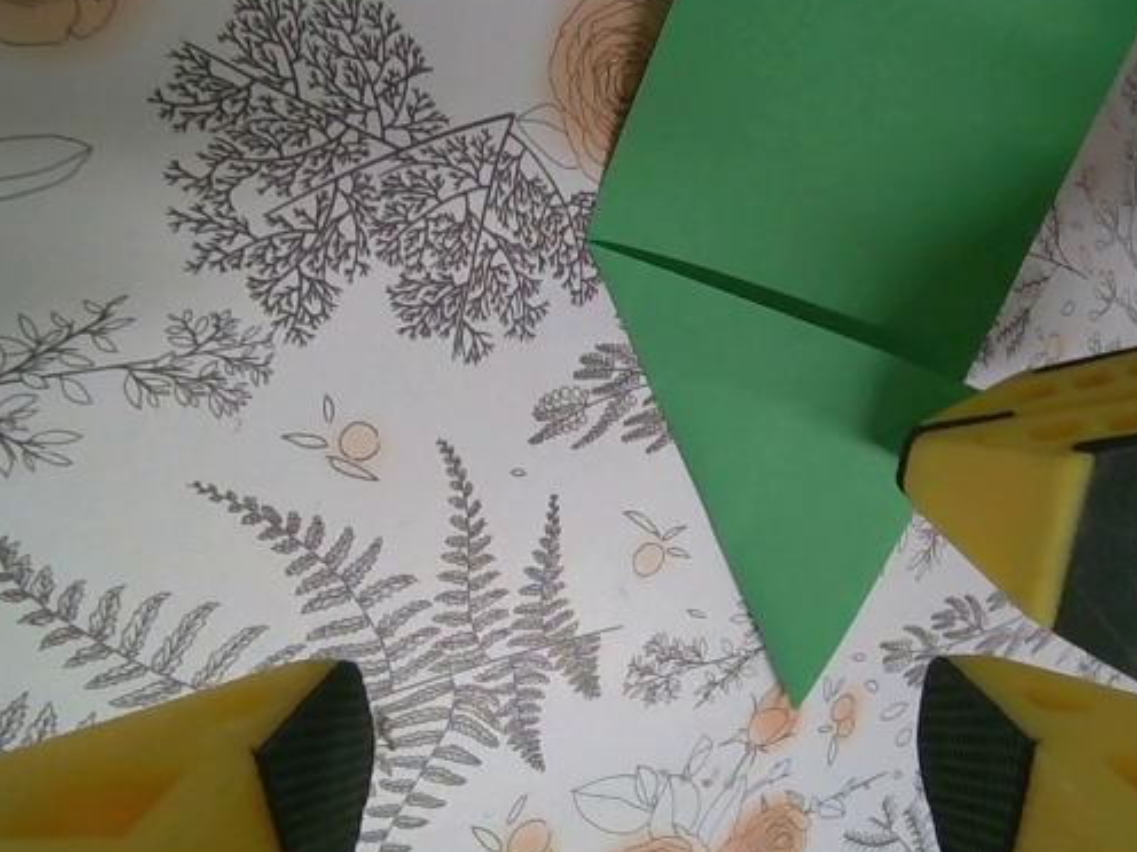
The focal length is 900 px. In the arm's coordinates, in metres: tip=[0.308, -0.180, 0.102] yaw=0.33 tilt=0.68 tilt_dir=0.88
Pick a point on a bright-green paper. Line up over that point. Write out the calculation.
Bright-green paper: pixel (906, 17)
Spot straight below the gripper: (372, 514)
Offset right in the picture ≈ 0.098 m
Offset up in the picture ≈ 0.093 m
Picture right, in the arm's axes = (cos(yaw), sin(yaw)) = (cos(0.33), sin(0.33)) = (0.946, 0.324)
Picture up, in the arm's axes = (-sin(yaw), cos(yaw)) = (-0.324, 0.946)
Move = offset right × picture right + offset up × picture up = 0.098 × (0.946, 0.324) + 0.093 × (-0.324, 0.946) = (0.063, 0.120) m
New position = tip + move = (0.308, -0.180) + (0.063, 0.120) = (0.371, -0.060) m
Length of the move = √(0.063² + 0.120²) = 0.136 m
Already lined up (within 0.02 m)? 0.136 ≥ 0.02, so no
